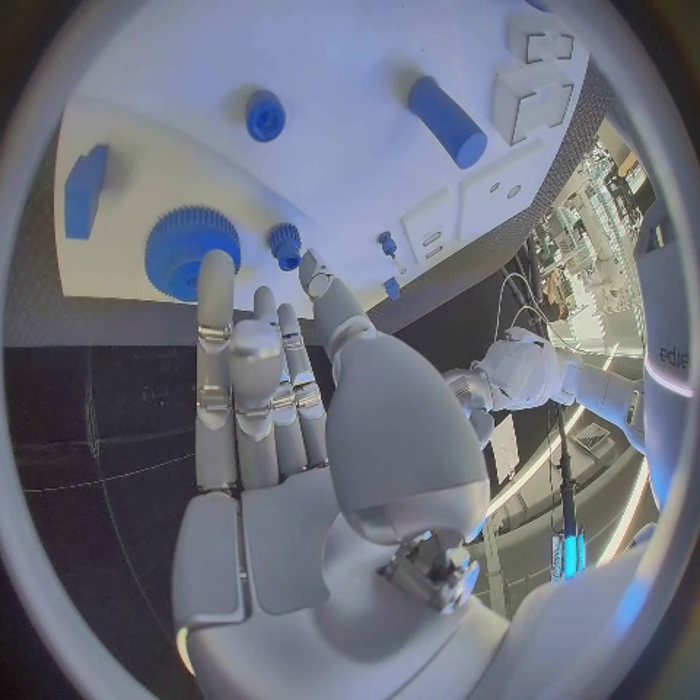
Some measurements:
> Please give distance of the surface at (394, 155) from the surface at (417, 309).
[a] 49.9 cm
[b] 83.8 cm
a
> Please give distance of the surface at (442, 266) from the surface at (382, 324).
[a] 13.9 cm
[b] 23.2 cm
b
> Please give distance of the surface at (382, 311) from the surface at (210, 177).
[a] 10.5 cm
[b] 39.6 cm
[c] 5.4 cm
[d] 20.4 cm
b
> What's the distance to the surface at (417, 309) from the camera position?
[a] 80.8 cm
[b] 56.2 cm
b
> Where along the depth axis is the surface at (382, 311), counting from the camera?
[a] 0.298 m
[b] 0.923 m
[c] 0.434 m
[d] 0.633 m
c
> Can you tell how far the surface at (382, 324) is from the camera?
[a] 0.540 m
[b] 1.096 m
a
